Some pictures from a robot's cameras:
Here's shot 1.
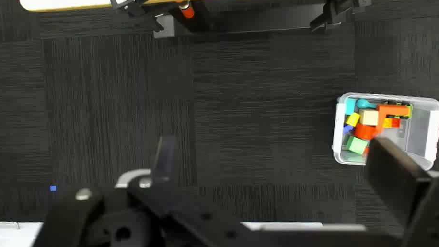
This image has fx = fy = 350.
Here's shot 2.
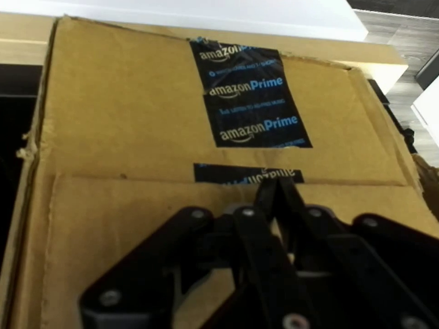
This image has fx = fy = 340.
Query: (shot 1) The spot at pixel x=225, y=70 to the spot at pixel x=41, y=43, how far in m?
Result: 0.75
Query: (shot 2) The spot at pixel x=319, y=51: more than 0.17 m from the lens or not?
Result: yes
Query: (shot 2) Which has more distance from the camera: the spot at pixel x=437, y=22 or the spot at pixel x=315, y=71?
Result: spot at pixel x=437, y=22
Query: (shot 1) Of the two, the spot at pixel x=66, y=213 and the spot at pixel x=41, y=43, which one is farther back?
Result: spot at pixel x=41, y=43
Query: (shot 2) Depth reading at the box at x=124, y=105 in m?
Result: 0.19
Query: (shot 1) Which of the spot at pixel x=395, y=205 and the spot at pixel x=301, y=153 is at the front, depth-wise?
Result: spot at pixel x=395, y=205
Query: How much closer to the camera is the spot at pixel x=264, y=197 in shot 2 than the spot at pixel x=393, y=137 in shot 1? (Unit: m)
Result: 1.22
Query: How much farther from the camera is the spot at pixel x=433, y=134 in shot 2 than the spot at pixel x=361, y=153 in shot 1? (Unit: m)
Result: 0.42
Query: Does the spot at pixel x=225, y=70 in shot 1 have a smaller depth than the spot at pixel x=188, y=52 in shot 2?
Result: no
